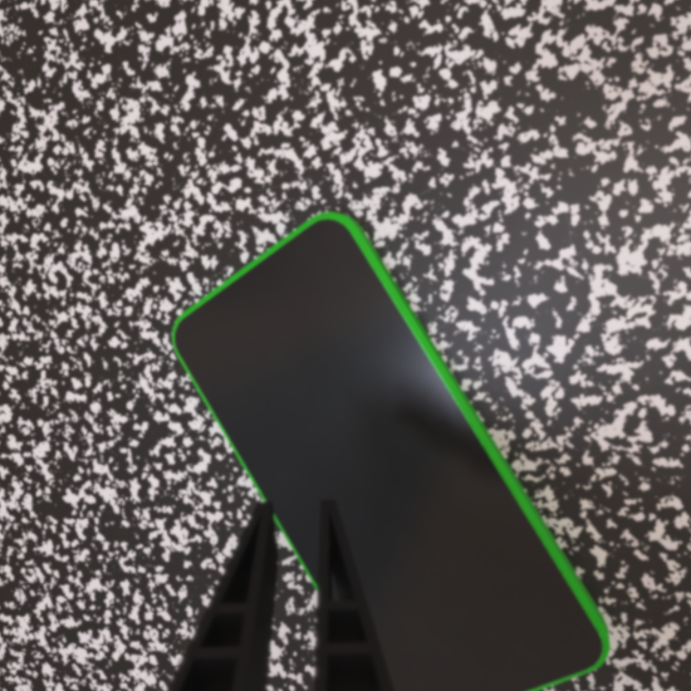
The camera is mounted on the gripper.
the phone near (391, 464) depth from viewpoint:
17.7 centimetres
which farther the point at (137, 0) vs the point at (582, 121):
the point at (137, 0)
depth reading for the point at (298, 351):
18.1 centimetres
